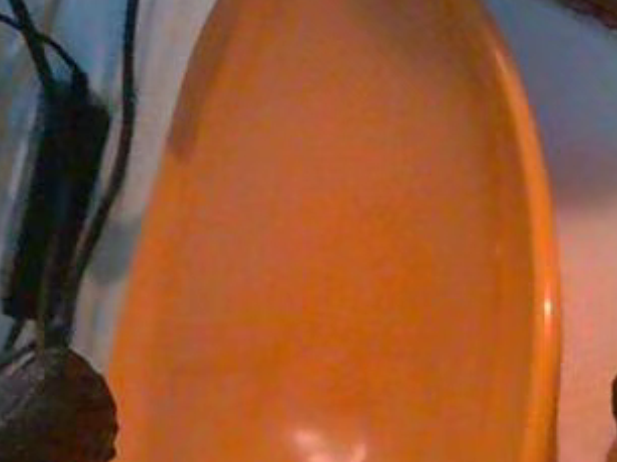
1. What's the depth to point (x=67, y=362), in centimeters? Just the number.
9.3
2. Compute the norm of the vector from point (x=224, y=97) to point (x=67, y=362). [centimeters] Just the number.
16.0
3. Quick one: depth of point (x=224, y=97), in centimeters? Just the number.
24.4
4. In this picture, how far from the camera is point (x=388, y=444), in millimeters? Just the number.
149
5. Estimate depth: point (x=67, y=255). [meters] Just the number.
0.442
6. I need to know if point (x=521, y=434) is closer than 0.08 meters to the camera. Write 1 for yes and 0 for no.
0
